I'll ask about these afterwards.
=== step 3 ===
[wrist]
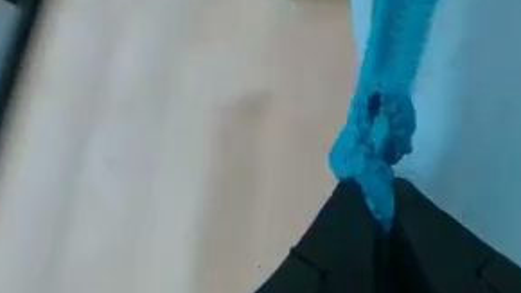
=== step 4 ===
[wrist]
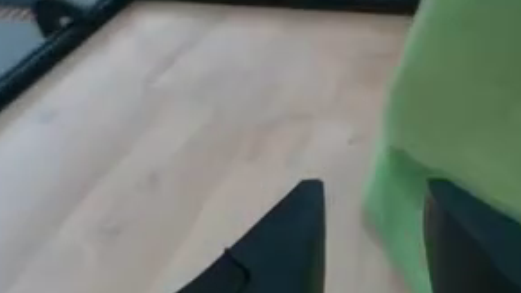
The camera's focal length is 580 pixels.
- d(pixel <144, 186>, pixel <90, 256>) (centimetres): 6.7
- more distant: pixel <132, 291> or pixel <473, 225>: pixel <132, 291>
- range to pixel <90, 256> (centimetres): 40.7
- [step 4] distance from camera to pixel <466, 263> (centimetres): 8.0
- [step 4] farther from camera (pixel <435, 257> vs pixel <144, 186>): pixel <144, 186>
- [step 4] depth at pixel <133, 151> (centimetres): 48.4
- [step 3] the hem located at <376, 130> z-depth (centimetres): 9.9
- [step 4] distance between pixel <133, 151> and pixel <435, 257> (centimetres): 41.2
